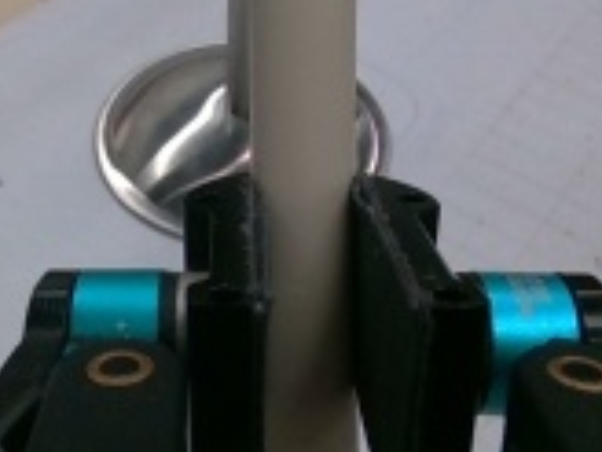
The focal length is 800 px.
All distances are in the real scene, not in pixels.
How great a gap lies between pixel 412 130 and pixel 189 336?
0.35 m

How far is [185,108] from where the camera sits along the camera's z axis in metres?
0.41

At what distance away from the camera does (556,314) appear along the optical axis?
82 millimetres

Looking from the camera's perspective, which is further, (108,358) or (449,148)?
(449,148)

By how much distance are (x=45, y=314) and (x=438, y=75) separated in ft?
1.28

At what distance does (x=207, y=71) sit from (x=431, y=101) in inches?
4.77

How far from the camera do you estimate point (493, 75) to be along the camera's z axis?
45.2cm

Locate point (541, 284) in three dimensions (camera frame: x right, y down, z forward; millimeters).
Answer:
(24, 6, 84)

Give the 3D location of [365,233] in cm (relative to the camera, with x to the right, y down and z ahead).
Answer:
(0.8, 0.1, 9.8)

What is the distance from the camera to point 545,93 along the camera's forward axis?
0.45 meters

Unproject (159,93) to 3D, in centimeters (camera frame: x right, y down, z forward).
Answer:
(-7.5, -7.0, 41.3)

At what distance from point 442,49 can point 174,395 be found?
1.385 feet

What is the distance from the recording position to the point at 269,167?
101 mm

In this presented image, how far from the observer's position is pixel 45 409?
64mm

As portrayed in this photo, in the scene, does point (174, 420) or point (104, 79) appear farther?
point (104, 79)

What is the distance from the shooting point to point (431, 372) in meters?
0.08

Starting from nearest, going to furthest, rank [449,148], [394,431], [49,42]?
[394,431] < [449,148] < [49,42]

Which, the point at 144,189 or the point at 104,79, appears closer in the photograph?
the point at 144,189

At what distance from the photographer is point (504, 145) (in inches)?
16.41

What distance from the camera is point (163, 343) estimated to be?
0.264ft

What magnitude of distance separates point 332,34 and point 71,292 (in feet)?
0.14

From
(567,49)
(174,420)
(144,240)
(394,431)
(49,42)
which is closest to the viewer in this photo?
(174,420)

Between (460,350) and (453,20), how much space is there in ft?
1.42
